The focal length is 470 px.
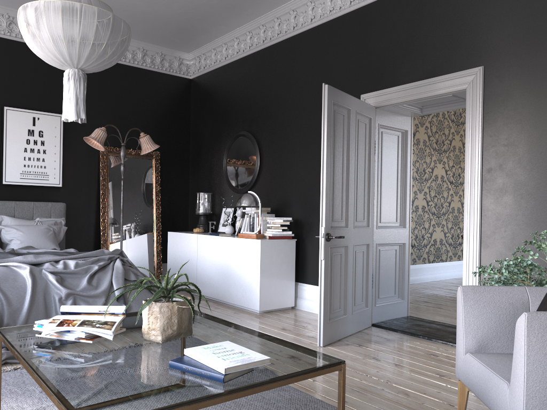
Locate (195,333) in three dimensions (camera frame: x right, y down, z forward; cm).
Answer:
(-40, 61, 244)

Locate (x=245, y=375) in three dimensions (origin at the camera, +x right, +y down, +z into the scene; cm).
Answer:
(-11, 62, 182)

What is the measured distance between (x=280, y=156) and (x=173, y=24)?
2545 mm

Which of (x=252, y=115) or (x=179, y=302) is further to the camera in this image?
(x=252, y=115)

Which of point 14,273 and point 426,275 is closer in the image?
point 14,273

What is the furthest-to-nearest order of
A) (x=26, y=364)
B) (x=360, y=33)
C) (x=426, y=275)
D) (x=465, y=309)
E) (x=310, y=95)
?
(x=426, y=275) > (x=310, y=95) > (x=360, y=33) > (x=465, y=309) > (x=26, y=364)

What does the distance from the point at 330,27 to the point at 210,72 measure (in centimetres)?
273

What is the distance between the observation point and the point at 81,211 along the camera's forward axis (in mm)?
7127

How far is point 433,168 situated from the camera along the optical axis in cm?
887

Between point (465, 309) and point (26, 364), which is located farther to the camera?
point (465, 309)

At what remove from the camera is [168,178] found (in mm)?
8017

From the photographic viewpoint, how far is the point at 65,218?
6.99m

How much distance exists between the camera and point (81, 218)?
23.4 ft

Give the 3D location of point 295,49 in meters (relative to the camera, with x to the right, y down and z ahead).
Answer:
(0.29, -2.14, 6.14)

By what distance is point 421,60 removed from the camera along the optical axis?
15.3 ft

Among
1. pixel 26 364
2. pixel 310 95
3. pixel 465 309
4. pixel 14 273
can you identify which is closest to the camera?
pixel 26 364

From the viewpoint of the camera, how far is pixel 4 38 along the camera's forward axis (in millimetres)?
6459

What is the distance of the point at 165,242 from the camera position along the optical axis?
8001 mm

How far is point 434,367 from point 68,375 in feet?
9.57

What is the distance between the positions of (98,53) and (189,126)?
4859 mm

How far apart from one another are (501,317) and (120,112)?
6469 mm

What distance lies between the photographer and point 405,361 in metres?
3.91

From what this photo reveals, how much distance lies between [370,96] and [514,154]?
5.58 ft
